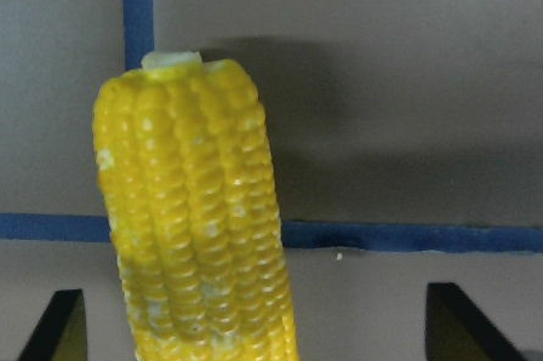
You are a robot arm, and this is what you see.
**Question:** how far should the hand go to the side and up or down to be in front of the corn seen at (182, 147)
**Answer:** Left 1.9 cm and up 4.8 cm.

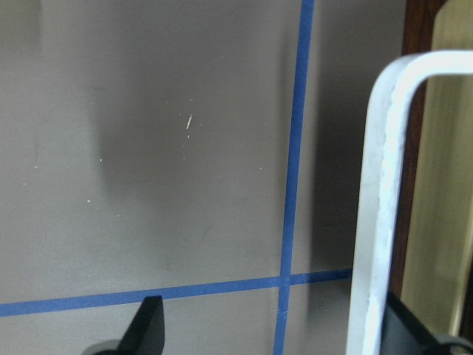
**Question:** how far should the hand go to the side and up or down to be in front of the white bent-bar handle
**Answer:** Right 5.1 cm and up 9.8 cm.

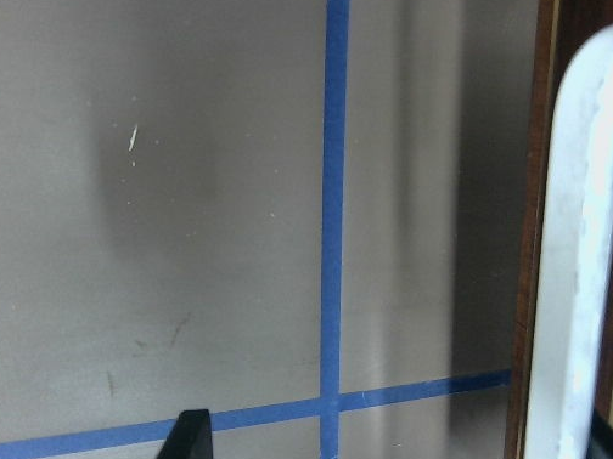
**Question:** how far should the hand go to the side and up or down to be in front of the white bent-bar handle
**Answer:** Right 5.1 cm and up 9.5 cm.

